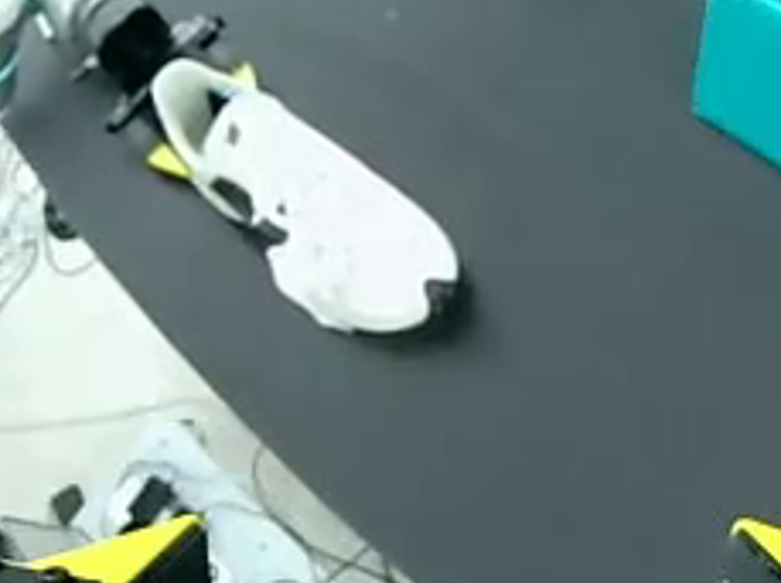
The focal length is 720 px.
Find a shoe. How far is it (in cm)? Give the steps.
Pixel: (366, 260)
Edge pixels: (263, 241), (336, 146)
Apparent size = √((336 − 263)² + (241 − 146)²) = 120 px
True size ≈ 8.7 cm
Distance from the camera = focal length × true size / apparent size = 720 × 8.7 / 120 = 52.2 cm
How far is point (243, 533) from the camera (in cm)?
113.3
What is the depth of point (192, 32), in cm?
59.4
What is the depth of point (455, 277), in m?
0.491
